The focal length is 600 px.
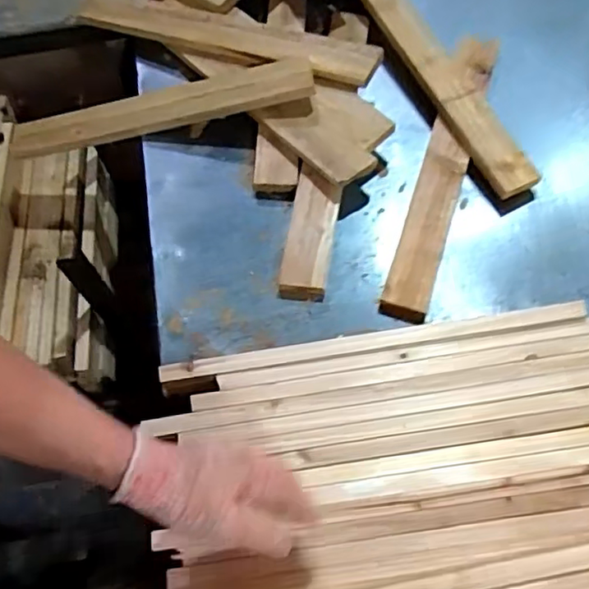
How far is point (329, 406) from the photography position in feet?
2.084

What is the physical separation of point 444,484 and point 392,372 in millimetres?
124

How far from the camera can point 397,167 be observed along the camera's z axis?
2.721 feet

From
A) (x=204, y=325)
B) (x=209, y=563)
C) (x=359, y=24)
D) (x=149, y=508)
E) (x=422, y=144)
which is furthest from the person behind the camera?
(x=359, y=24)

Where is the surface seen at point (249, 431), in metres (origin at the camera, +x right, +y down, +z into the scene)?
(-0.047, 0.143, 0.625)

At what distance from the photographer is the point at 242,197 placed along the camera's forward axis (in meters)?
0.809

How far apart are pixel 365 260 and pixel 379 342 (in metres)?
0.143

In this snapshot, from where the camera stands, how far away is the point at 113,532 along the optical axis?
749mm

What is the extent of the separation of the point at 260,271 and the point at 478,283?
0.898 feet

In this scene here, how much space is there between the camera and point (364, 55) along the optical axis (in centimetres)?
83.0

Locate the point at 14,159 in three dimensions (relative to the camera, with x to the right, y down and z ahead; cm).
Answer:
(-42.4, -20.4, 91.1)

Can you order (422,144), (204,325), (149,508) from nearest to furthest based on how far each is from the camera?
(149,508)
(204,325)
(422,144)

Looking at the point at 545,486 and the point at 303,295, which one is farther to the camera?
the point at 303,295

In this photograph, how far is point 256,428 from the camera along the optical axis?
2.054 ft

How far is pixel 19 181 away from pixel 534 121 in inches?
33.03

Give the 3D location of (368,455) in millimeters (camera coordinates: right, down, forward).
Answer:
(76, 165, 612)

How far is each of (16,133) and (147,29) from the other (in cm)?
25.7

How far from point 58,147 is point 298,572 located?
680 mm

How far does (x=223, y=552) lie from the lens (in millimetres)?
571

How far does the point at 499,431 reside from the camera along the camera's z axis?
618 mm

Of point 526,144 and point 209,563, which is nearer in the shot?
point 209,563

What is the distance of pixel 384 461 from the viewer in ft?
1.999

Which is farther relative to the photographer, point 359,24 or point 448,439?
point 359,24
